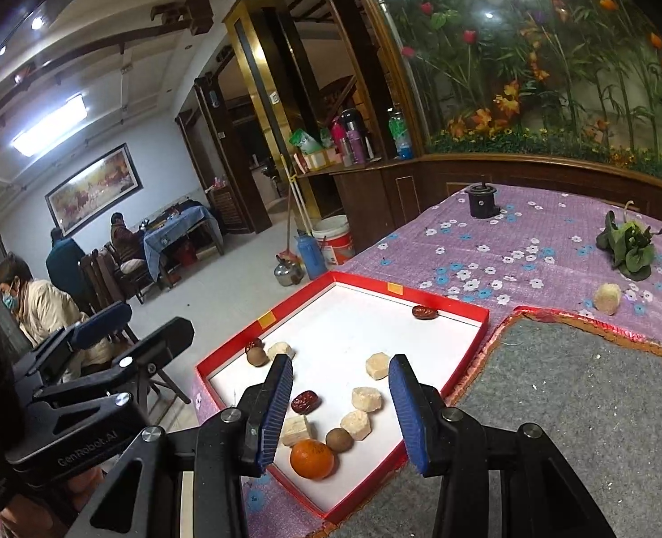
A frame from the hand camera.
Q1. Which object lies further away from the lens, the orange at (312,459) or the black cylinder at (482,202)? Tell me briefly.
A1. The black cylinder, by depth.

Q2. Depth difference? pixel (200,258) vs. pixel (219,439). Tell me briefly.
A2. Roughly 353.6 centimetres farther from the camera.

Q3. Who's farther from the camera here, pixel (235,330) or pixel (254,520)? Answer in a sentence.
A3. That would be pixel (235,330).

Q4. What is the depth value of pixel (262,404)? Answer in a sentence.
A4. It's about 8.2 centimetres away.

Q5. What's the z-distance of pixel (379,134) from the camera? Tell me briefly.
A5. Maybe 150.3 centimetres.

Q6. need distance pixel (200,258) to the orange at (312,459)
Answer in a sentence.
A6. That's roughly 389.5 centimetres.

